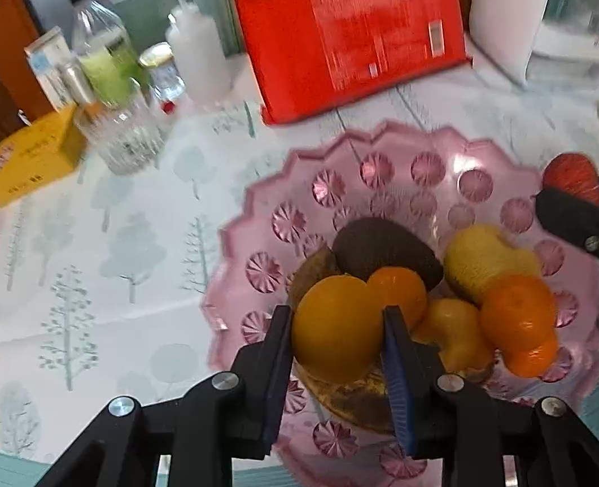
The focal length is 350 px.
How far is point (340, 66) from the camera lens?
0.323 m

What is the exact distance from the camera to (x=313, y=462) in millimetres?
161

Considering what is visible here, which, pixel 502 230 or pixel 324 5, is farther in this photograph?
pixel 324 5

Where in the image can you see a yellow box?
[31,157]

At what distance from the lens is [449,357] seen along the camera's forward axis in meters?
0.177

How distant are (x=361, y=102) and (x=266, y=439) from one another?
0.381 meters

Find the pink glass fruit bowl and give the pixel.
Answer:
[377,173]

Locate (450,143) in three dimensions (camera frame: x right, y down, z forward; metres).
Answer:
(0.122, -0.082, 0.256)

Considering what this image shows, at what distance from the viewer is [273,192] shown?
9.98 inches

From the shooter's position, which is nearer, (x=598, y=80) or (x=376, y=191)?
(x=376, y=191)

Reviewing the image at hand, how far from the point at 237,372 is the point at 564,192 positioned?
0.420 ft

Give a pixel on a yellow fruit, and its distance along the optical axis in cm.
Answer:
[489,257], 19.5 cm

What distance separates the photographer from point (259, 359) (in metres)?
0.092

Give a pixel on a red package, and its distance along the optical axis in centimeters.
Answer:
(353, 15), 29.3 centimeters

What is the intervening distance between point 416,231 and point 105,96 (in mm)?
412

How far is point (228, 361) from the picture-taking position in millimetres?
193

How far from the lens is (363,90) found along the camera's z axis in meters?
0.348

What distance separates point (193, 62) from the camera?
36.2 centimetres

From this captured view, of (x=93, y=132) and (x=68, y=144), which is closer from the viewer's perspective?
(x=93, y=132)

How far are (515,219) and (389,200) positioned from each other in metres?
0.107

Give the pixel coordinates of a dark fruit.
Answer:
(377, 248)

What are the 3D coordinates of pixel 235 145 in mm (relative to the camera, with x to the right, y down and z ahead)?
(-71, -106, 367)
